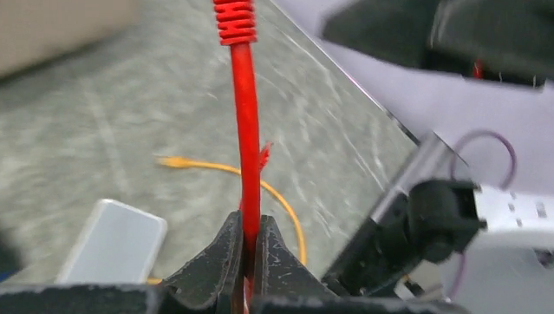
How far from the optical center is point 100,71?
474mm

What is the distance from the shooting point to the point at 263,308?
0.033 metres

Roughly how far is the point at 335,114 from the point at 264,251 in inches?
21.26

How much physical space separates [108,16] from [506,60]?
40.8cm

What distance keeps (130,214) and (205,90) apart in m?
0.212

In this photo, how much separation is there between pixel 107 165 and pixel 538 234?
0.473m

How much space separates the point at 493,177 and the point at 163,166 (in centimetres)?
58.9

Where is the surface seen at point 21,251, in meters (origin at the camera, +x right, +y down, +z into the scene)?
(-0.240, 0.088, 0.340)

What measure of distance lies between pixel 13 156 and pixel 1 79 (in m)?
0.100

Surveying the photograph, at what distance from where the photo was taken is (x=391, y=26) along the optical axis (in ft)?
0.706

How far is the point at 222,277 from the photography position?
0.271 ft

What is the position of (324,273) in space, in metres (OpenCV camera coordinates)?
(0.060, 0.148, 0.468)

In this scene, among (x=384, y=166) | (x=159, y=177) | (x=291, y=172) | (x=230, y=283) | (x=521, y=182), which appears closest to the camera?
(x=230, y=283)

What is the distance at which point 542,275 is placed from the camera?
2.121ft

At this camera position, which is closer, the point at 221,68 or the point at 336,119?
the point at 221,68

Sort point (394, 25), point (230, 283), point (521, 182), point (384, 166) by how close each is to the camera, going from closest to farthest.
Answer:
point (230, 283) → point (394, 25) → point (384, 166) → point (521, 182)

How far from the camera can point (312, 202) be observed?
511 millimetres

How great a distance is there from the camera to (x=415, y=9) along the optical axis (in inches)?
8.50

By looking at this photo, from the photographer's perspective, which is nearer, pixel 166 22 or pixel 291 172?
pixel 291 172

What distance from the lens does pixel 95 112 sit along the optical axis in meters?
0.443

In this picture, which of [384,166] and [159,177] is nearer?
[159,177]

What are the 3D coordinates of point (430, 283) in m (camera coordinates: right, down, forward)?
(0.220, 0.181, 0.528)

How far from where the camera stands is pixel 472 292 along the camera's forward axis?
55.5cm
